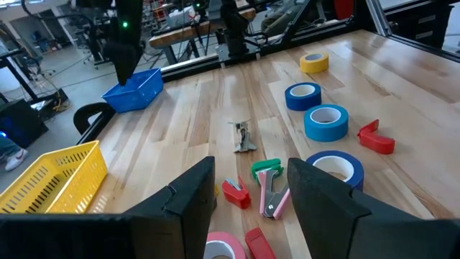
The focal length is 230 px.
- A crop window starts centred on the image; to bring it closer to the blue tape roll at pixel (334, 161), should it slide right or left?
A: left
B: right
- B
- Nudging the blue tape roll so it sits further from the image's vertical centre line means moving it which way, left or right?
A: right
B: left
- A
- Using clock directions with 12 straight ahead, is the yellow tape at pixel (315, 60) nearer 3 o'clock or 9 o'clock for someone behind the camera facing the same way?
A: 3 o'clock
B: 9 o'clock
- A
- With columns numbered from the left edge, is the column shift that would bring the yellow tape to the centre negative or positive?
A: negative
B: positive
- A
